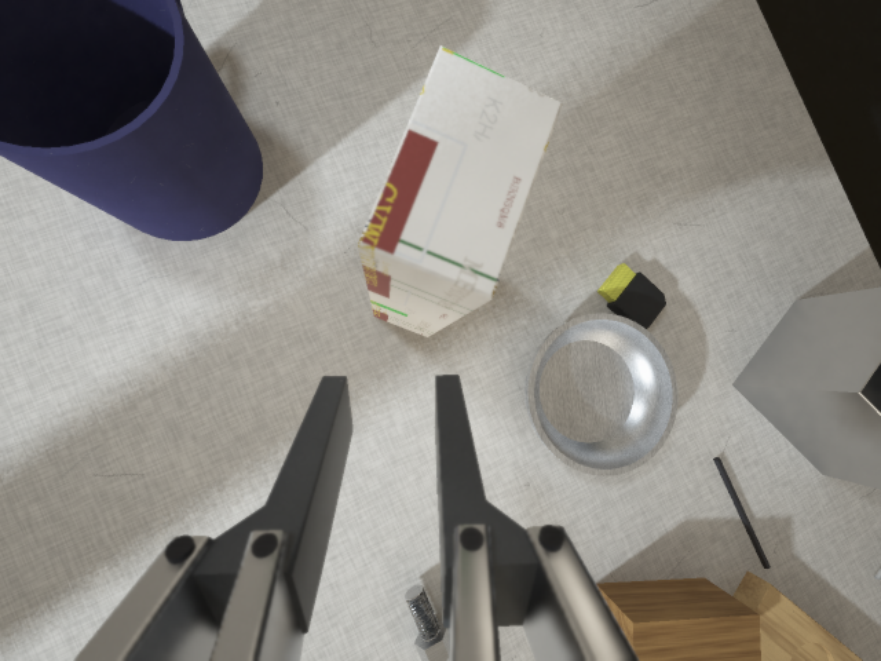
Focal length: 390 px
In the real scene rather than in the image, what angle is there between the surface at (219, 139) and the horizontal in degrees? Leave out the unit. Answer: 90
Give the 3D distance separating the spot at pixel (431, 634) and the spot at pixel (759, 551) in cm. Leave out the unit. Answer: 22.7
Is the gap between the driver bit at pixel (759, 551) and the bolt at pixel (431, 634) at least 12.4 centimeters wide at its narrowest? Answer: Yes
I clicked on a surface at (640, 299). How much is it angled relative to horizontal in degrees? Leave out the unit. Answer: 0
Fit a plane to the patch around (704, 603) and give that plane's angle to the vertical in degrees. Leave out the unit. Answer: 0
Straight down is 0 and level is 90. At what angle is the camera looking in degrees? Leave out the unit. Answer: 9
